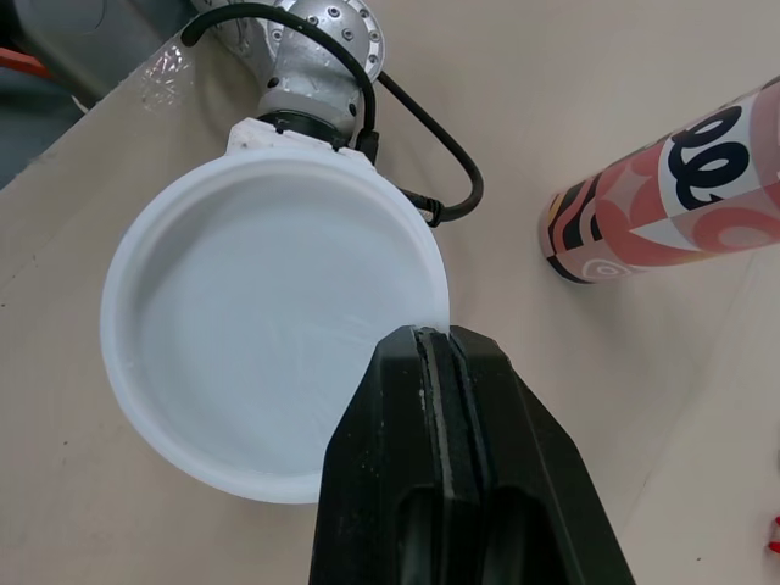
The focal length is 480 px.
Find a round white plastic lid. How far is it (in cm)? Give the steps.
Location: (258, 280)
Edge pixels: (157, 450), (372, 168)
Apparent size = sqrt((372 - 157)^2 + (450 - 168)^2) = 355 px
True size: about 6.8 cm
Depth = focal length * true size / apparent size = 480 * 6.8 / 355 = 9.2 cm
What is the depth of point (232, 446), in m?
0.097
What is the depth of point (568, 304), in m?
0.298
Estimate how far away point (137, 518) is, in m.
0.209
